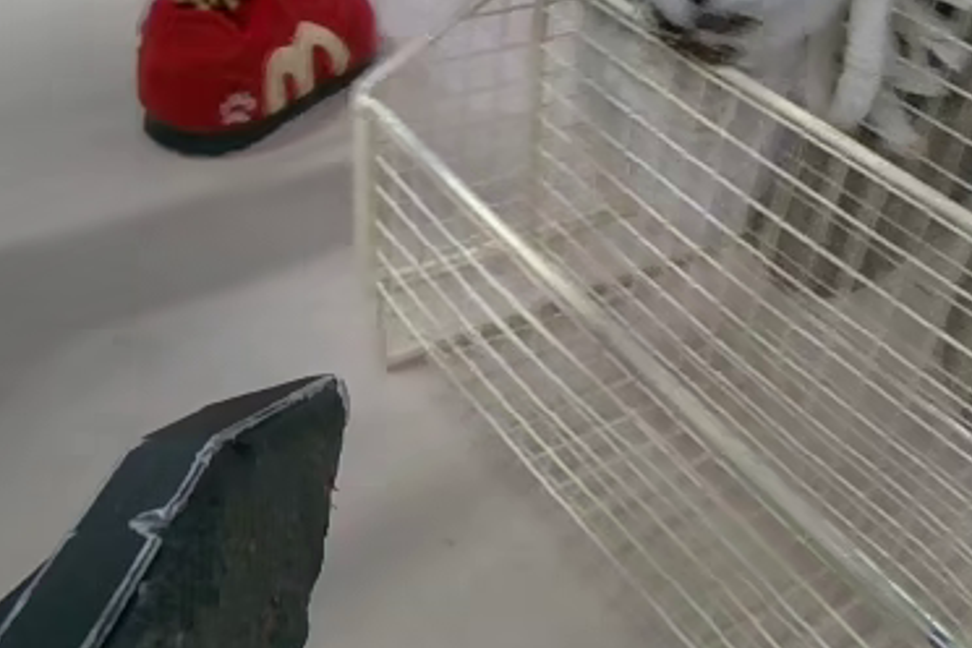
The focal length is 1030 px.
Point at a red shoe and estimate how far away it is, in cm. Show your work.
Position in the image: (246, 45)
Edge pixels: (139, 49), (377, 49)
Apparent size = 377 − 139 = 238 px
True size ≈ 10.8 cm
Distance = focal length × true size ÷ apparent size = 1030 × 10.8 ÷ 238 = 46.7 cm
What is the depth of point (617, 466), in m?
0.317
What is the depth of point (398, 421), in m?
0.321
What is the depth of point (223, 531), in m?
0.074
